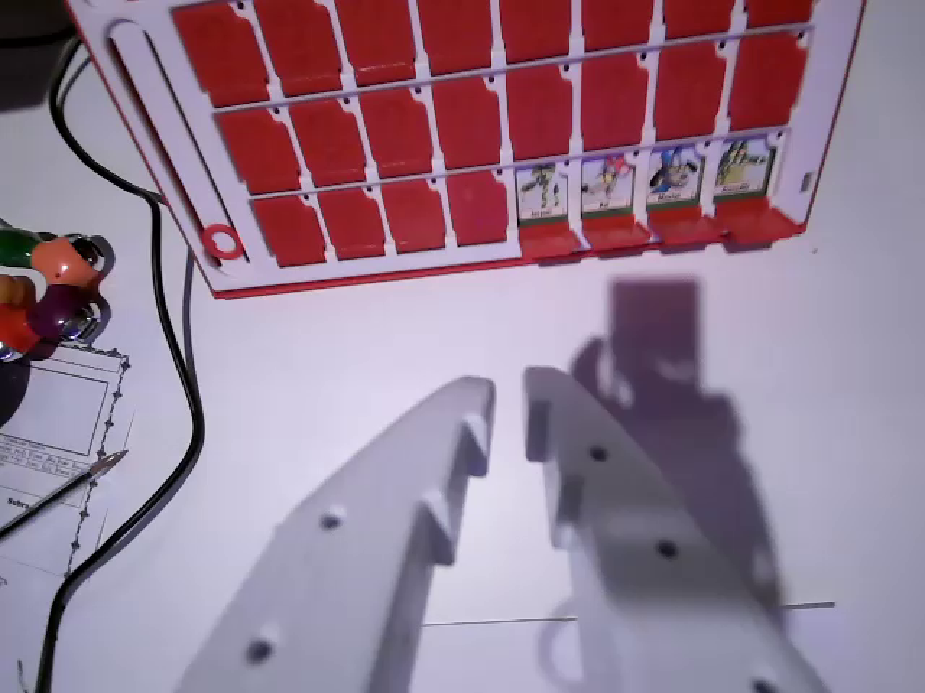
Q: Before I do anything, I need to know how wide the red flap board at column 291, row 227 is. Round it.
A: 3 centimetres.
